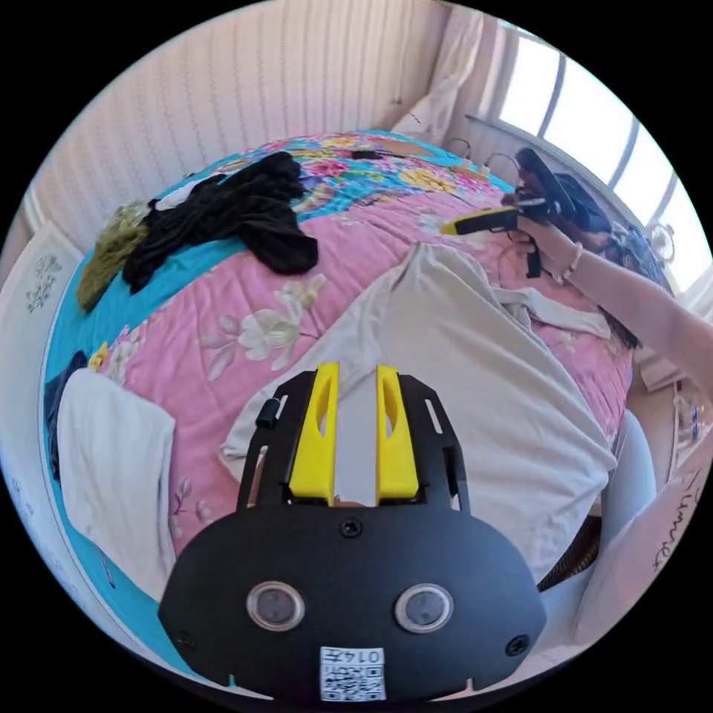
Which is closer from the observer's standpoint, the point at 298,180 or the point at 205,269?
the point at 205,269

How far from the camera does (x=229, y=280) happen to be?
0.997ft

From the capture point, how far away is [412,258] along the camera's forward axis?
1.119 feet

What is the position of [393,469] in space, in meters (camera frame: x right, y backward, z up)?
(0.012, -0.066, -0.036)

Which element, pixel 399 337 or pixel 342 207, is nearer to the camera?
pixel 399 337

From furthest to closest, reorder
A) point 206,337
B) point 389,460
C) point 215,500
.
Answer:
point 206,337, point 215,500, point 389,460

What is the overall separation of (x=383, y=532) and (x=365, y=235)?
1.410 feet

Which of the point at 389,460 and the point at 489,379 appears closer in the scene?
the point at 389,460

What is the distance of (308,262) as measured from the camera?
30.6 centimetres

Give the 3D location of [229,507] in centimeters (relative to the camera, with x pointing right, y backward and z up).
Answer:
(-15.1, -18.2, -16.8)

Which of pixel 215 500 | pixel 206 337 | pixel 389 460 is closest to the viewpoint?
pixel 389 460

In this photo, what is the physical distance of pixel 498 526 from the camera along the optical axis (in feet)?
0.613

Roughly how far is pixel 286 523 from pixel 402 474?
40 mm

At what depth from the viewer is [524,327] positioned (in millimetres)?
308

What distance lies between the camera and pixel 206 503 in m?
0.179

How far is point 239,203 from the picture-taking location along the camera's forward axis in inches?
13.97

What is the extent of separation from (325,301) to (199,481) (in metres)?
0.299

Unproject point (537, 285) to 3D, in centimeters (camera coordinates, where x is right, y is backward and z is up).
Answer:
(41.8, -36.0, 18.3)

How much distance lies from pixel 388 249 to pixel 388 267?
0.051 m

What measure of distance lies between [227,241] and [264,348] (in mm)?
302

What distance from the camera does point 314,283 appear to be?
0.305 metres

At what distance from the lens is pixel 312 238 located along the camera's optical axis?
0.999 feet

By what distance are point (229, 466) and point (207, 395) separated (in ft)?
0.310
